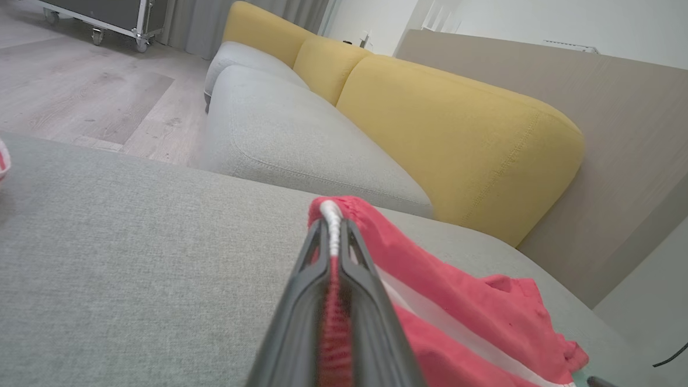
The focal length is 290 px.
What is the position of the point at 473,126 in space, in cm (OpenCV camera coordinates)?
(35.0, -17.9, 78.9)

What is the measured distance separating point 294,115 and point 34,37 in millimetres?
1909

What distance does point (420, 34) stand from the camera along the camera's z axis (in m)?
1.629

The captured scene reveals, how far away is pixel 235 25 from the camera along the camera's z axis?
231.5 cm

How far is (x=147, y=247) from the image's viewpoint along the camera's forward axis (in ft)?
0.619

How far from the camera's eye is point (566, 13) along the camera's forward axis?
47.65 inches

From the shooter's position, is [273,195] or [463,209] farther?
[463,209]

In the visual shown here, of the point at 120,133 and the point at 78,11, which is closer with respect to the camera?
the point at 120,133

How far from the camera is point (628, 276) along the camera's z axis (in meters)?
0.854

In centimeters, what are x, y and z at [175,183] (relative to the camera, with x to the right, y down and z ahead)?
(-17.2, -1.0, 28.3)

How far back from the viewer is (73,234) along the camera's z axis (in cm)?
17.2

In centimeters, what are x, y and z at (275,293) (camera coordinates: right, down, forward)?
(-4.9, 7.2, 20.1)

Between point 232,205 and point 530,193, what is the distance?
770mm

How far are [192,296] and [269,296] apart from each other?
0.050 metres

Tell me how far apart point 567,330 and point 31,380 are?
0.508m

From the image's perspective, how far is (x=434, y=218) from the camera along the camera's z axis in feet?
2.714

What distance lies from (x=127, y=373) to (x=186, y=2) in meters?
3.563

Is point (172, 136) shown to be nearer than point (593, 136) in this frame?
No

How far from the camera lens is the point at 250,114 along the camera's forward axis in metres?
0.694

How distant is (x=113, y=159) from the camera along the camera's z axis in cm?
28.8

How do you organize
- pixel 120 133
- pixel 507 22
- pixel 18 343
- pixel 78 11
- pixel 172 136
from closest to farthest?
pixel 18 343
pixel 120 133
pixel 172 136
pixel 507 22
pixel 78 11

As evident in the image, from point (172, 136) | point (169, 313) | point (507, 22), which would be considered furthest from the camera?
point (507, 22)

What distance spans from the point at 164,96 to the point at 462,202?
1617 millimetres
